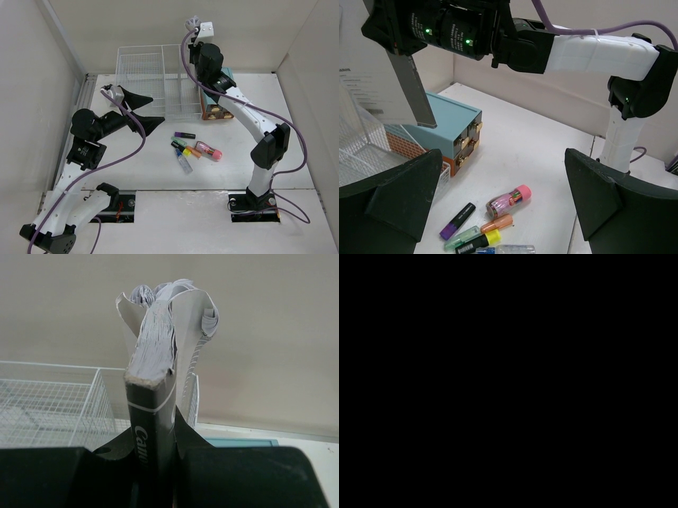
farther one between the point at x=327, y=441 and the booklet at pixel x=153, y=359:
the point at x=327, y=441
depth at the point at x=155, y=364:
63 mm
the point at x=179, y=278 distance from viewpoint:
318 mm
larger camera distance the point at x=109, y=389 or the point at x=209, y=270:
the point at x=109, y=389
dist the booklet at pixel x=153, y=359 to the point at x=327, y=441:
717 mm
the point at x=279, y=322 depth from viewpoint:
358 mm
